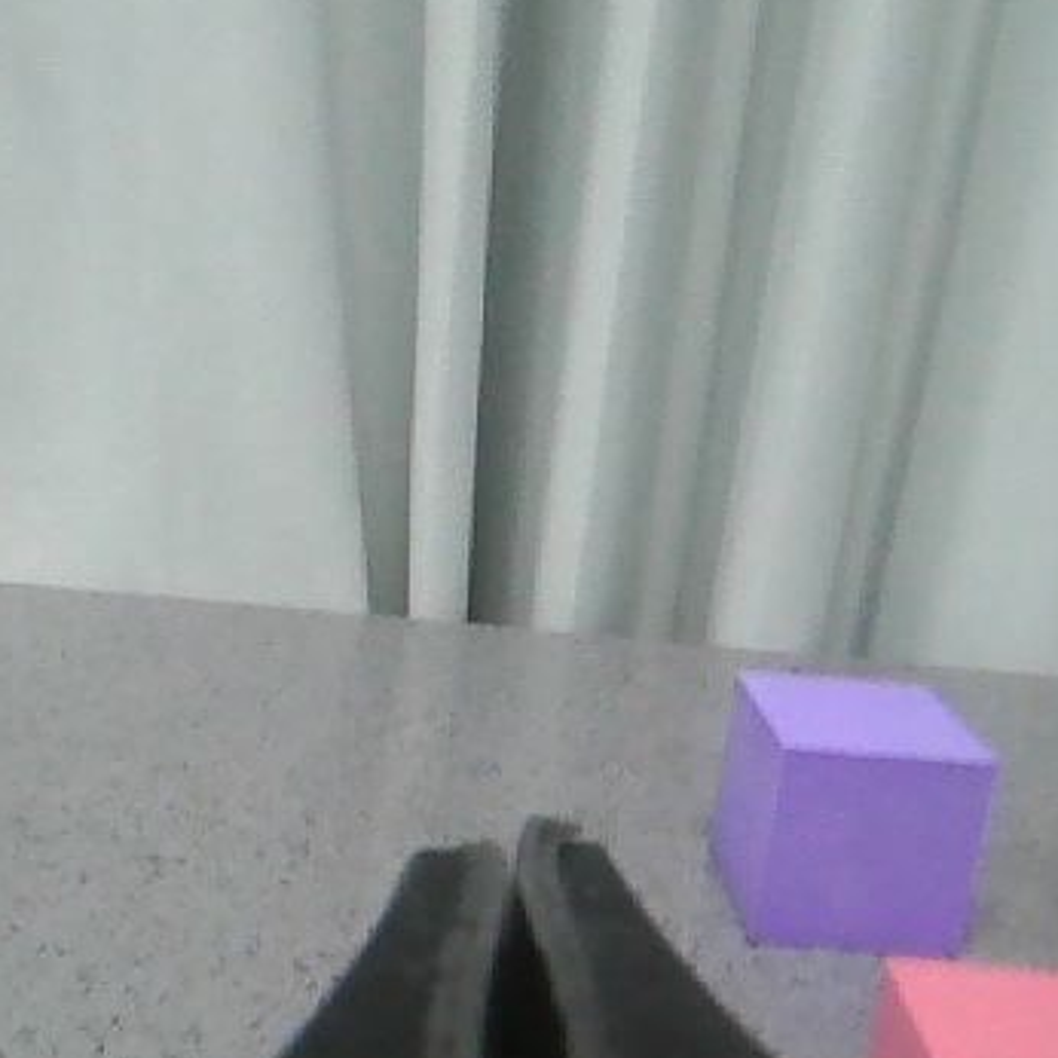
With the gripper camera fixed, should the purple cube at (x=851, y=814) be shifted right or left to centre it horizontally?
left
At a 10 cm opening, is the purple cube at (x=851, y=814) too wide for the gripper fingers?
no
